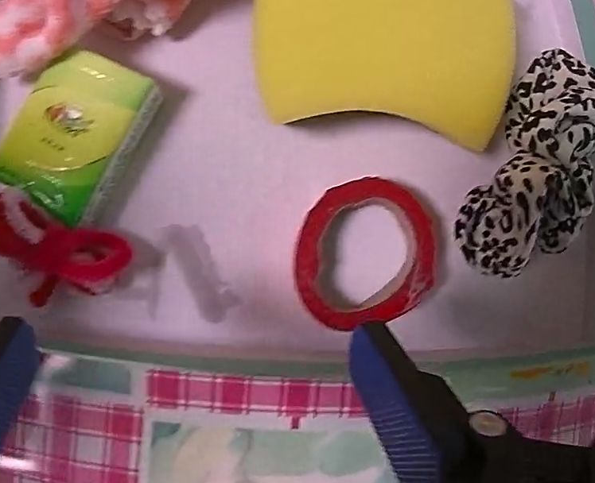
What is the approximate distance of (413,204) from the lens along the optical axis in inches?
7.18

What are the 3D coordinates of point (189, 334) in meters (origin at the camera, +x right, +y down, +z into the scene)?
(-0.041, 0.037, 0.188)

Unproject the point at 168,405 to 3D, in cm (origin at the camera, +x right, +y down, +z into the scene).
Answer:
(-5.0, 6.8, 18.8)

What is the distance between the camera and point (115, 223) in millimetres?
187

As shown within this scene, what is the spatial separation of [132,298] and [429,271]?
0.12 metres

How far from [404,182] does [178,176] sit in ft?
0.30

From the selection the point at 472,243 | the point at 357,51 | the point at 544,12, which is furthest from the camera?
the point at 544,12

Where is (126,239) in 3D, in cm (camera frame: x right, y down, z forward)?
(-6.8, 0.0, 18.8)

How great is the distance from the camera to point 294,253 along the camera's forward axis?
0.600 ft

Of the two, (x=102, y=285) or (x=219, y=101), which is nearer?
(x=102, y=285)

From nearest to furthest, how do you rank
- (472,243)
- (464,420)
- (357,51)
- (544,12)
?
(464,420), (357,51), (472,243), (544,12)

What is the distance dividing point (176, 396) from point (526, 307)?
15.3 cm

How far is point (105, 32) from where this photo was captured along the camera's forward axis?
0.18 meters

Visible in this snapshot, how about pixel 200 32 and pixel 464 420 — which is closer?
pixel 464 420

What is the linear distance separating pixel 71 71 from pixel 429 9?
13.7cm

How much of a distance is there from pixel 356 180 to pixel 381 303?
0.152 ft

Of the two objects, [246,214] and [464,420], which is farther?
[246,214]

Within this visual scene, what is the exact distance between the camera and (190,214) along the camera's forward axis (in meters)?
0.19

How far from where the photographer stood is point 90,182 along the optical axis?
6.57 inches

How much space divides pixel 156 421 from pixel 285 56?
0.490ft

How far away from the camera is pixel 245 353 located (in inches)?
7.42

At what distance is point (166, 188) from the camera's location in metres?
0.19

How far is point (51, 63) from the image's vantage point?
16.7cm
